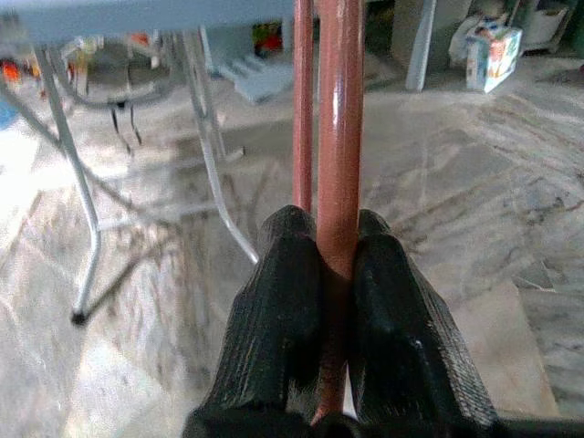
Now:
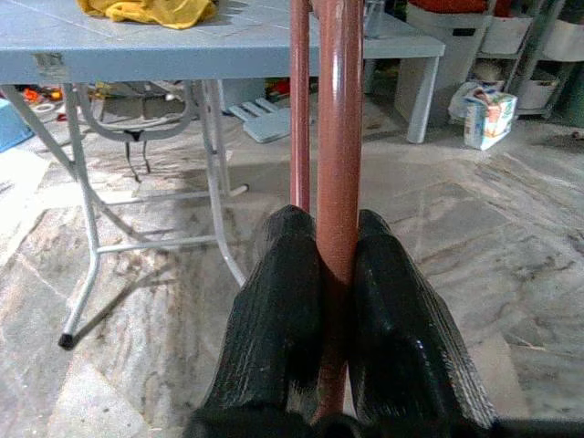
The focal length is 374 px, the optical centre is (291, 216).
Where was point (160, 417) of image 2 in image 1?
[177, 383]
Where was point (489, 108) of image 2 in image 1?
[492, 45]
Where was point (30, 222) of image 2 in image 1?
[27, 205]
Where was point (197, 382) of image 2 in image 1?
[211, 349]
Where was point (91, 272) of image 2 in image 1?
[94, 249]
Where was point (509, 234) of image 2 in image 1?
[516, 177]
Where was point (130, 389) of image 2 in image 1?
[145, 359]
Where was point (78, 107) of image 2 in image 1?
[56, 79]
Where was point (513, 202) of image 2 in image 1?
[519, 144]
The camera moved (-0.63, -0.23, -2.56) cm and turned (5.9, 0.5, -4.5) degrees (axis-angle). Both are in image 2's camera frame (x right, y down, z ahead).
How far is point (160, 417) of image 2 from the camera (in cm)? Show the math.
In image 1: (177, 383)
Lens distortion: small
Corrected for the turn = (177, 383) rotated by (-5.9, -0.5, 4.5) degrees = (152, 422)
Shift in x = 152 - 160 = -8 px, too small to triangulate
Depth: about 80.6 cm
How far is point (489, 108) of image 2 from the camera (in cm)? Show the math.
In image 1: (492, 45)
Lens distortion: small
Corrected for the turn = (492, 45) rotated by (-5.9, -0.5, 4.5) degrees = (491, 105)
Shift in y = 105 - 108 = -3 px, too small to triangulate
Depth: about 165.4 cm
